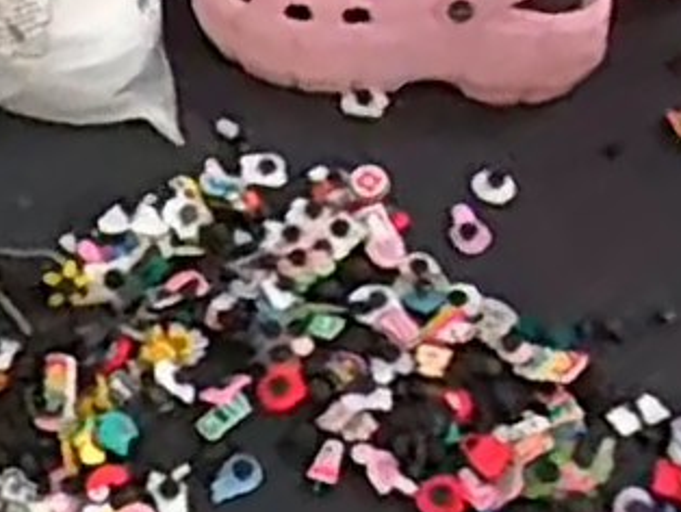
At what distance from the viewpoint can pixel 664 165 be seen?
2.851ft

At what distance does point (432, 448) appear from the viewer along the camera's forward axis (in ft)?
2.355

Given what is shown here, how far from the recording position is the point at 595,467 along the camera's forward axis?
2.387ft

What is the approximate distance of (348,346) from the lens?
0.761m

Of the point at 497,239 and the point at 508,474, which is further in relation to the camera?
the point at 497,239

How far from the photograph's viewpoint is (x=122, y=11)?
2.722 ft

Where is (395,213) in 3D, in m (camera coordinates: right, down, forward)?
(0.032, -0.025, 0.825)

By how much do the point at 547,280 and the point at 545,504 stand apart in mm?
155

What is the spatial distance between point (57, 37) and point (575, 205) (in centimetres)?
32.2

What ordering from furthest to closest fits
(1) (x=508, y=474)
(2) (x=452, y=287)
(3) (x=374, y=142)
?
(3) (x=374, y=142) → (2) (x=452, y=287) → (1) (x=508, y=474)

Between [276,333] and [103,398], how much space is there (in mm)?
102

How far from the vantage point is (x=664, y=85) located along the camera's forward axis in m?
0.893

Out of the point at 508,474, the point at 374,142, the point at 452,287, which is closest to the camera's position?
the point at 508,474

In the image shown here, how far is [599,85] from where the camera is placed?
0.884 metres

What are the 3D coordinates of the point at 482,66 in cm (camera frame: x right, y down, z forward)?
(8.6, -11.6, 85.8)

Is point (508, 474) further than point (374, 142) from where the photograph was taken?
No

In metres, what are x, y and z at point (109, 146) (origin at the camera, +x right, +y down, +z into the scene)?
(-0.142, -0.068, 0.850)

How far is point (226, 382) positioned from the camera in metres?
0.739

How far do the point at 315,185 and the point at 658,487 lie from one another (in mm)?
259

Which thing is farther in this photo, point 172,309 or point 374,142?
point 374,142

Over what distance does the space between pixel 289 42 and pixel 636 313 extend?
0.262 meters

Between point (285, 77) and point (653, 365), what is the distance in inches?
11.14

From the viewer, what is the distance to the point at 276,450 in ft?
2.346
